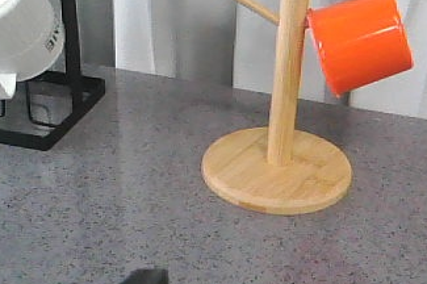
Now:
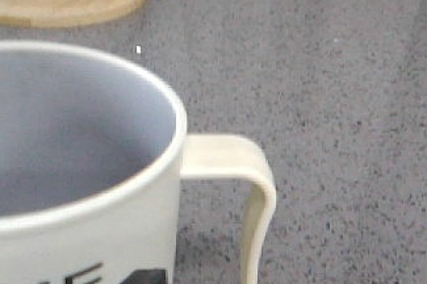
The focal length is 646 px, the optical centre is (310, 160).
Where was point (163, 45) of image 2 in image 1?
[361, 238]
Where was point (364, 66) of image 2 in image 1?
out of view
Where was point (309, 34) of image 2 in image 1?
out of view
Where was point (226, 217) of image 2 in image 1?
out of view
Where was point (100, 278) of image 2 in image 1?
out of view
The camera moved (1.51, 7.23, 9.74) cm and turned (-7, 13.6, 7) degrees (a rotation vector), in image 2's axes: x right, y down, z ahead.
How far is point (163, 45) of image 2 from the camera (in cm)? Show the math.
Same point in image 1: (361, 238)
Lens distortion: small
With the camera's turn undone = (361, 238) rotated by (7, -13.6, -7) degrees = (211, 161)
Parallax in y = 161 - 45 = 116 px
Pixels from centre = 161 - 160 = 1 px
Depth = (focal length * move down - pixels from centre * move ahead) / parallax = (646 * 7.23 - 1 * 9.74) / 116 = (4670.58 - 9.74) / 116 = 4660.84 / 116 = 40.2 cm
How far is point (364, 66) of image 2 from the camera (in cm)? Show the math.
Same point in image 1: out of view, so can't triangulate
Depth ~ 41.8 cm
